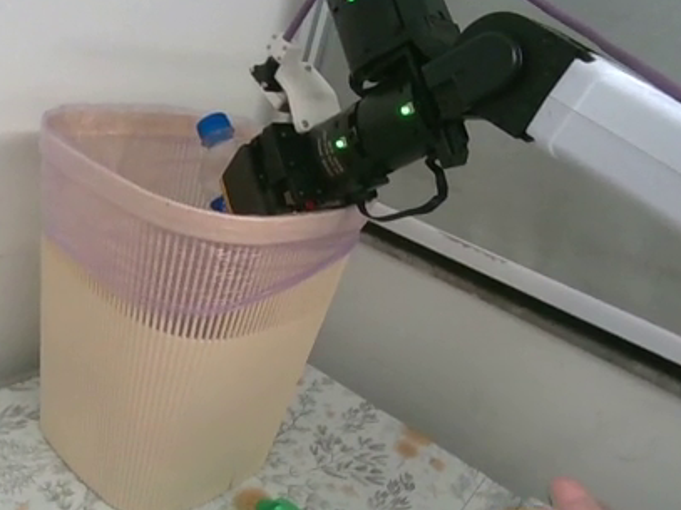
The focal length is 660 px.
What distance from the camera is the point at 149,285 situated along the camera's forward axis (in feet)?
1.484

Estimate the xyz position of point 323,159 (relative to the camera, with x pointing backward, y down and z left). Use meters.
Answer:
(-0.479, -0.068, 0.013)

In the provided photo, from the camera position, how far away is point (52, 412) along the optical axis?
578 mm

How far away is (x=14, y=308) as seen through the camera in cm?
68.5

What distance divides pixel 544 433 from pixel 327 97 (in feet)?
1.851

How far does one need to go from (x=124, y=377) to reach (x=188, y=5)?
438 millimetres

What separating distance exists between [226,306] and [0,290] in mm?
337

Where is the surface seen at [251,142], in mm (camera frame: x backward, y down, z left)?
(-506, -85, 68)

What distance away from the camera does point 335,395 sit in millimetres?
826

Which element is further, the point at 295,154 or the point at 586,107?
the point at 295,154

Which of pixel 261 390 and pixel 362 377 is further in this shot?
pixel 362 377

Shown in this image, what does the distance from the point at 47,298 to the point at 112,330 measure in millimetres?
105

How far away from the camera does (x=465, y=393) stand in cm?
91.7

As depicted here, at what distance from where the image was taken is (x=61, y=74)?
2.047ft

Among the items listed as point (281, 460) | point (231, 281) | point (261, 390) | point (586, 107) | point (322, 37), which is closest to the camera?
point (586, 107)

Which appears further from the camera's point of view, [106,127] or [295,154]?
[106,127]

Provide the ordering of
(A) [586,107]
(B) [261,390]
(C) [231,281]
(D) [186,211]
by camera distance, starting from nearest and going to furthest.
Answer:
1. (A) [586,107]
2. (D) [186,211]
3. (C) [231,281]
4. (B) [261,390]

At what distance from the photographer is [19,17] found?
0.567 metres

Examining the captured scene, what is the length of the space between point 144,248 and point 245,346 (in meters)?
0.116

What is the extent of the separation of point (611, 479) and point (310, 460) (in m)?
0.392

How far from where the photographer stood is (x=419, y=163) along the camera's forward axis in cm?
87.6

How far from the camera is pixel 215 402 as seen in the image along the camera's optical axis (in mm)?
520

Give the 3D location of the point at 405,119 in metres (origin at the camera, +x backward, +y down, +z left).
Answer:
(-0.434, -0.086, -0.040)
